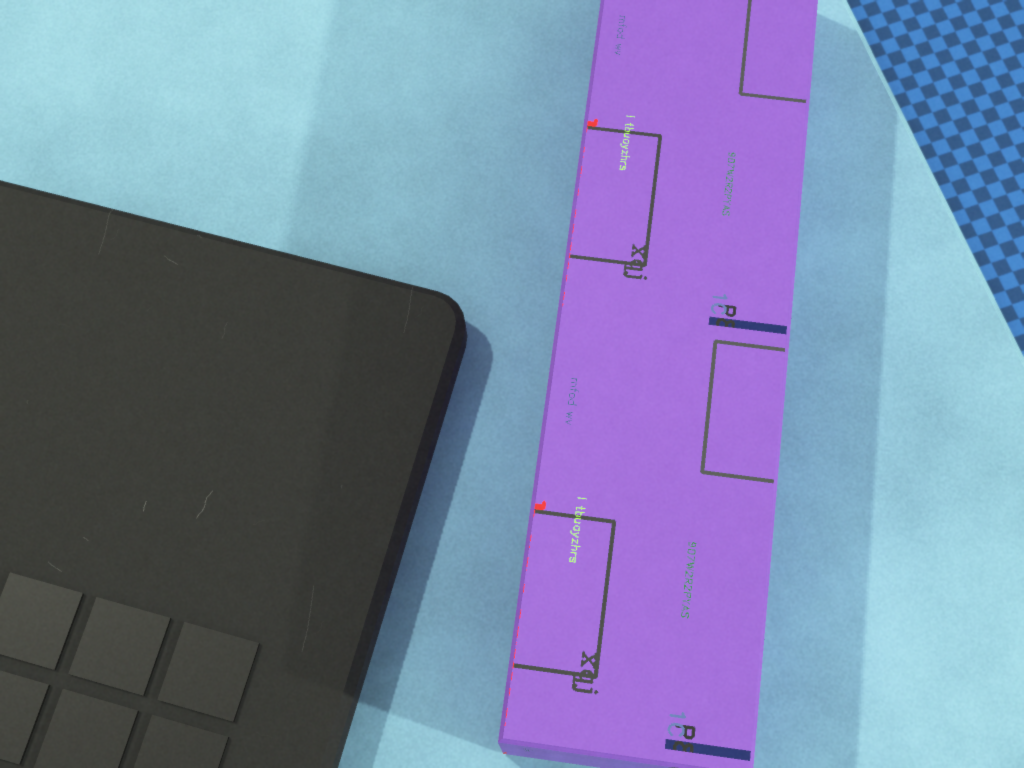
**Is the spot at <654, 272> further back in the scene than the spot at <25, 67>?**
No.

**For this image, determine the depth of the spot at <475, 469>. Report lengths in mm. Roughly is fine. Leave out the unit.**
303

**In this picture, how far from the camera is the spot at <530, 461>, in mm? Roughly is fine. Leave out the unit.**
304

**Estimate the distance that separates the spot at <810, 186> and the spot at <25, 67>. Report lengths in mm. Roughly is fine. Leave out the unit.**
190

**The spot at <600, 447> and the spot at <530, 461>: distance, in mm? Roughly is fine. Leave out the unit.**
43

